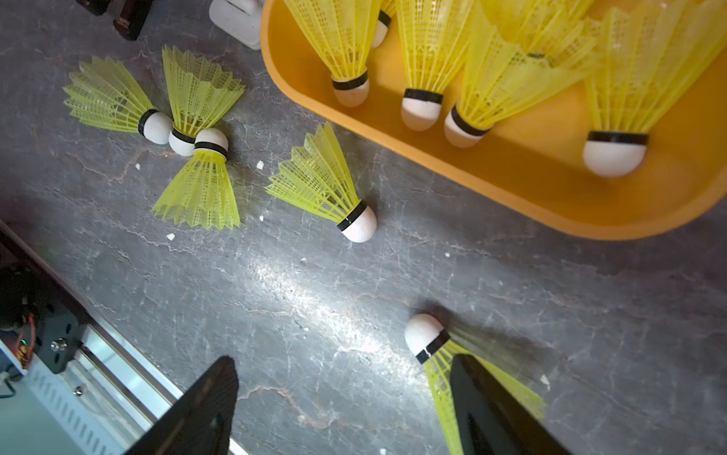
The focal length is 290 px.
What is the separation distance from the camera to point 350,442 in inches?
9.21

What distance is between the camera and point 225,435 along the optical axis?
8.9cm

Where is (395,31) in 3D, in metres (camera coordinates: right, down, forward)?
(0.024, -0.140, 0.213)

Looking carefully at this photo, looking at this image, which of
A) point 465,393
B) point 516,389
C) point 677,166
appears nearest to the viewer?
point 465,393

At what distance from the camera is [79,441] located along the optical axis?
0.295 m

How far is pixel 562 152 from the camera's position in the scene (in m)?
0.194

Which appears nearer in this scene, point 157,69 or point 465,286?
point 465,286

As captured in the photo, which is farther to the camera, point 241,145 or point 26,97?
point 26,97

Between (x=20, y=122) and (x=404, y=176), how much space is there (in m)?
0.471

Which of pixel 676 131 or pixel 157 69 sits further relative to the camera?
pixel 157 69

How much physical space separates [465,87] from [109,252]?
36.3 centimetres

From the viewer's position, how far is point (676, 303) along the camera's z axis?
0.188m

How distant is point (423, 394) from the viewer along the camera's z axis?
8.71 inches

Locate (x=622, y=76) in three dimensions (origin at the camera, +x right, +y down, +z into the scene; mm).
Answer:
(132, -72, 153)

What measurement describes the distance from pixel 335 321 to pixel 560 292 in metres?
0.159

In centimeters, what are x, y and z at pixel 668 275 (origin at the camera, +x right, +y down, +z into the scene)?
(18.3, 2.7, 18.9)

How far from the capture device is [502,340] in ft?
0.686

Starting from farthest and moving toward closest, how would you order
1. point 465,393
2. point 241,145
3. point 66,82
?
point 66,82 → point 241,145 → point 465,393

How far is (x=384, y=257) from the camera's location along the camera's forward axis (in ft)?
0.736

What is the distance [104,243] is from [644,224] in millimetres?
426

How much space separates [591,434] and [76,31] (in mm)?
583

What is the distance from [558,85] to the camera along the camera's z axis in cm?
14.0

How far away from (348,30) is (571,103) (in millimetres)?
149
